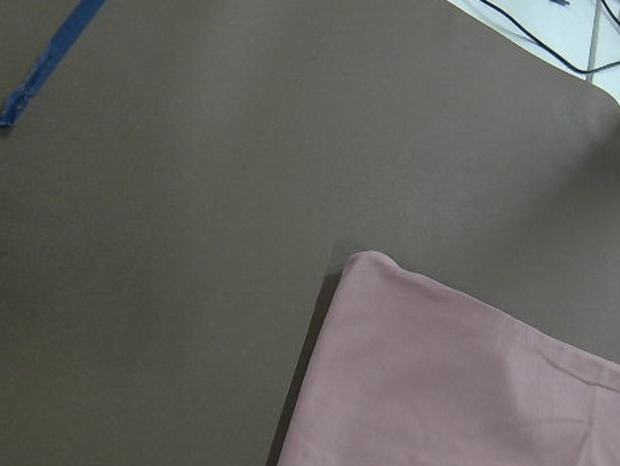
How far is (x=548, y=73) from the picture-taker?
0.466 meters

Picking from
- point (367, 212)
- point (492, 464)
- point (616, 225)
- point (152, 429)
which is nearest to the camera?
point (152, 429)

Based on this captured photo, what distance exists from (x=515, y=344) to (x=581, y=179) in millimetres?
150

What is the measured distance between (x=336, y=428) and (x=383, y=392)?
0.033 m

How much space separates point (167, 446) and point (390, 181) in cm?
19.6

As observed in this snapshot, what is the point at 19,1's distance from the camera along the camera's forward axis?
330 millimetres

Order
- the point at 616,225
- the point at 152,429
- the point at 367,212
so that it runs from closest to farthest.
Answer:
the point at 152,429, the point at 367,212, the point at 616,225

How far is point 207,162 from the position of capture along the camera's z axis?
331 mm

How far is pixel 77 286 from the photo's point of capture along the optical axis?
28.3cm

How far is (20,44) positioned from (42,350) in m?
0.159

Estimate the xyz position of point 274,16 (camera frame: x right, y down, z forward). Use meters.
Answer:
(-0.022, -0.135, 0.389)

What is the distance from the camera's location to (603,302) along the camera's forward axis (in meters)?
0.393

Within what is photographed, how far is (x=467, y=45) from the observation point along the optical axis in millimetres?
445

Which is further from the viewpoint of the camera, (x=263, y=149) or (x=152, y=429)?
(x=263, y=149)

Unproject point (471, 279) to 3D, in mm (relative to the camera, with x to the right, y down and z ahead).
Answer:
(97, 28, 363)

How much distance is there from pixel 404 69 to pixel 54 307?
265 mm

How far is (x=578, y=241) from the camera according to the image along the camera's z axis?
16.05 inches

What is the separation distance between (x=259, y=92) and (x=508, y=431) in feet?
0.781

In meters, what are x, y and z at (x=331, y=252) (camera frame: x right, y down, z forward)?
(0.012, 0.011, 0.337)

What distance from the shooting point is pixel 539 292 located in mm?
377

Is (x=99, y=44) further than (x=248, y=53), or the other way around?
(x=248, y=53)

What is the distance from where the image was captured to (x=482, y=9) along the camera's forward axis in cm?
63.6

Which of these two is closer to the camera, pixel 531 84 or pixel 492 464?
pixel 492 464
